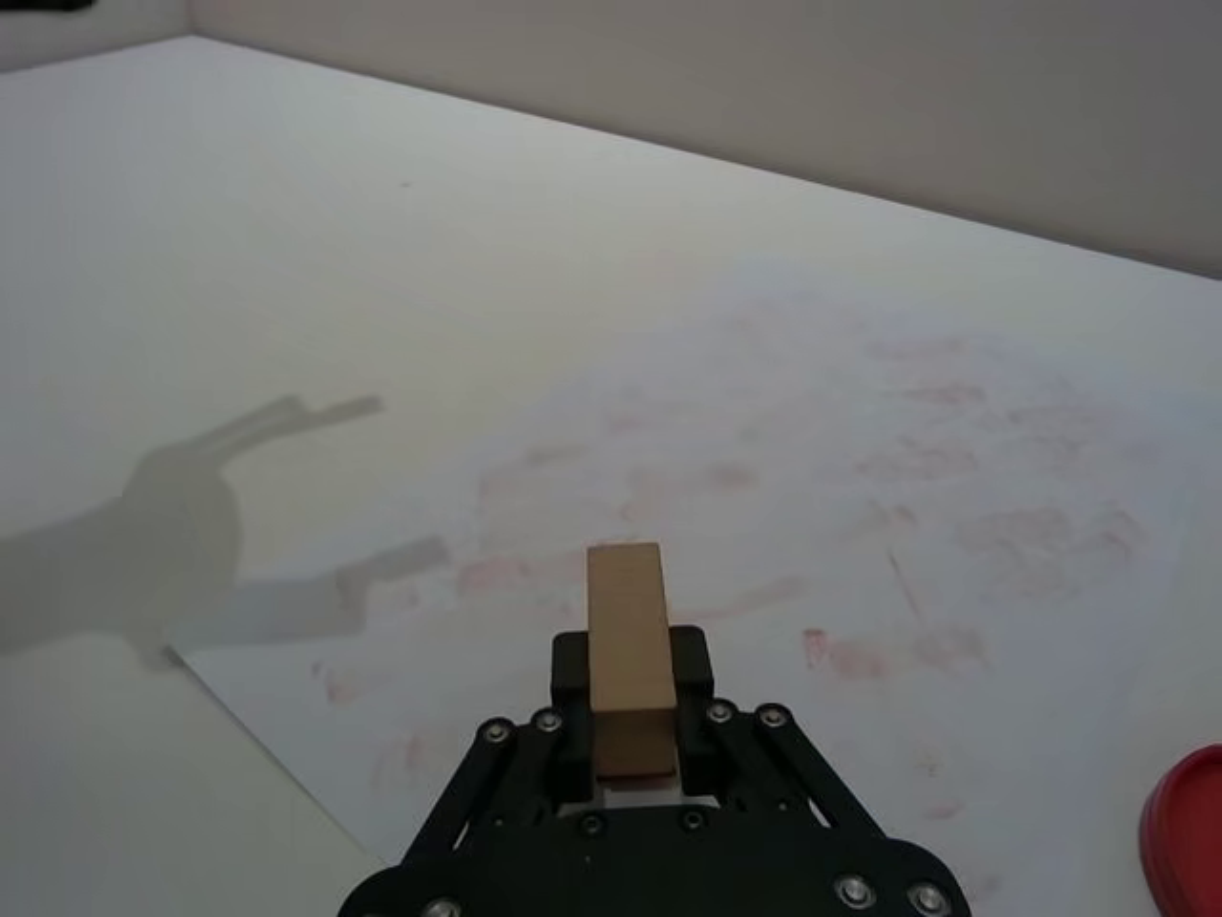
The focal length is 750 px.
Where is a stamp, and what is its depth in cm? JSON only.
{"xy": [627, 640], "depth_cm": 16.7}
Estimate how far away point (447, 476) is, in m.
0.259
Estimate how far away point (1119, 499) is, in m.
0.244
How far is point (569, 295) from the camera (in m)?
0.346
